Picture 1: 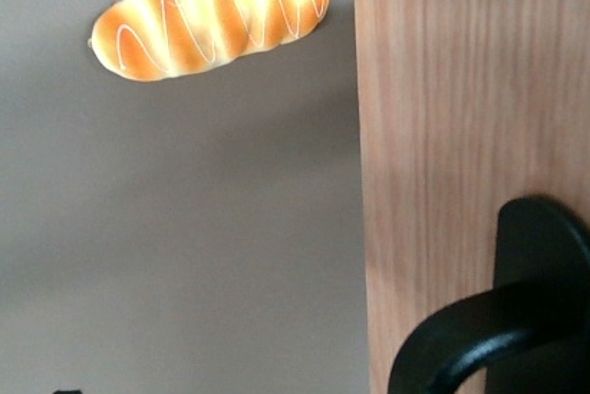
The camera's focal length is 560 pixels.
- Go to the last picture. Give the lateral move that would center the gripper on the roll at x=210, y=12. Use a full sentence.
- In the left-right direction, the roll at x=210, y=12 is displaced from the claw by 2.6 centimetres left.
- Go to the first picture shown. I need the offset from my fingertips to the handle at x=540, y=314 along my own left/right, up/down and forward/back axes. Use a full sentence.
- Getting the fingertips onto the handle at x=540, y=314 requires moving 6.8 centimetres right, 3.2 centimetres up and 3.7 centimetres back.
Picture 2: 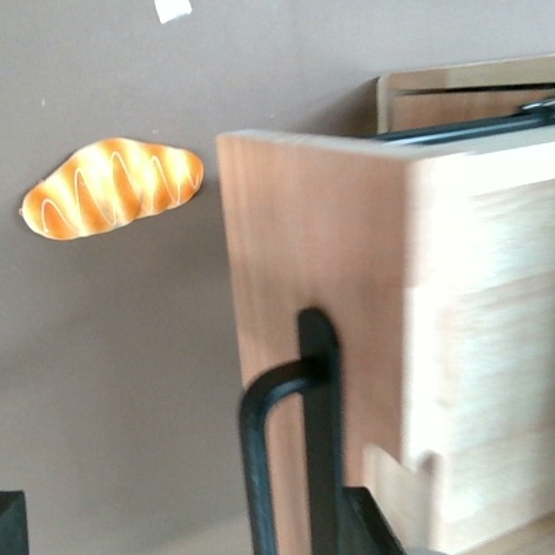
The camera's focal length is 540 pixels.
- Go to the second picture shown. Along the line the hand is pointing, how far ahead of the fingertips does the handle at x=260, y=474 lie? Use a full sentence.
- Ignoring sideways offset, the handle at x=260, y=474 is ahead of the fingertips along the gripper's pointing direction by 3.7 centimetres.
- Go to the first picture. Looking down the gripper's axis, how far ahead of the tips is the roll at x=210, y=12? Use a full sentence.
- Moving straight along its axis, the tool tip reaches the level of the roll at x=210, y=12 after 14.7 centimetres.
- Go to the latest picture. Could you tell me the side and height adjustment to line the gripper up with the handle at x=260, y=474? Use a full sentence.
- For the TCP to aim directly at the handle at x=260, y=474, the required in-plane correction is 2.8 centimetres right and 2.0 centimetres down.
